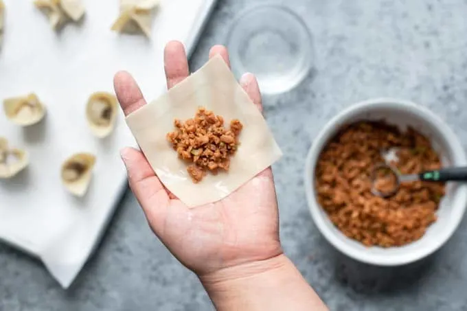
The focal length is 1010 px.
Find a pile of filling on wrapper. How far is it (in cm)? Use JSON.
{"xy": [205, 143], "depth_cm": 80.8}
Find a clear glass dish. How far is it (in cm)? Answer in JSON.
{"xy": [271, 47], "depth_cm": 95.1}
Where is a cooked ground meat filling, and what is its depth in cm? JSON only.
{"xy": [357, 185], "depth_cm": 89.7}
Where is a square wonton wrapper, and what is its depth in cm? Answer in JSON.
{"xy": [184, 108], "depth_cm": 82.9}
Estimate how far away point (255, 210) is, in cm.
80.3
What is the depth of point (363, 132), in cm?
89.5
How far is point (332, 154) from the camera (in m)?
0.894
